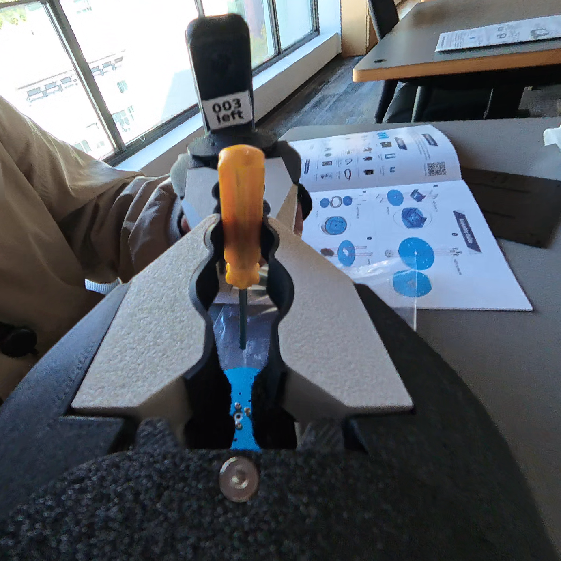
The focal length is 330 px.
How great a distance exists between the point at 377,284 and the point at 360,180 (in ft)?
0.647

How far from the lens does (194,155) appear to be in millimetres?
238

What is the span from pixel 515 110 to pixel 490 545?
1142 millimetres

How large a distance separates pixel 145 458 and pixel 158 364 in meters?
0.021

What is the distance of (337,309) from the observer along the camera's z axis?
89 mm

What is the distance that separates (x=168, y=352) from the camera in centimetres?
7.3

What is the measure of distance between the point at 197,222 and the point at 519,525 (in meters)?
0.171

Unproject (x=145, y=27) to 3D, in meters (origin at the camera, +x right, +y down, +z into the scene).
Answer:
(-0.899, -1.685, 1.939)

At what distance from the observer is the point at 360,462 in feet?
0.183

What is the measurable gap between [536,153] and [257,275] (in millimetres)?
486

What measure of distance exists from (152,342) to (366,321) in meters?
0.053

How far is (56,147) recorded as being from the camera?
373 millimetres

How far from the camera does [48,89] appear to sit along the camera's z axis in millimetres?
1546

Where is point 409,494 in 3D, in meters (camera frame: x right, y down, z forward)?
(0.018, 0.031, 0.053)

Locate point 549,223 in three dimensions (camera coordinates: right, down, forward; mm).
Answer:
(266, -61, 358)

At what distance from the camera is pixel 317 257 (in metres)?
0.108

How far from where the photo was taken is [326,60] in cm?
387.6

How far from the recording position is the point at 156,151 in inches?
79.05
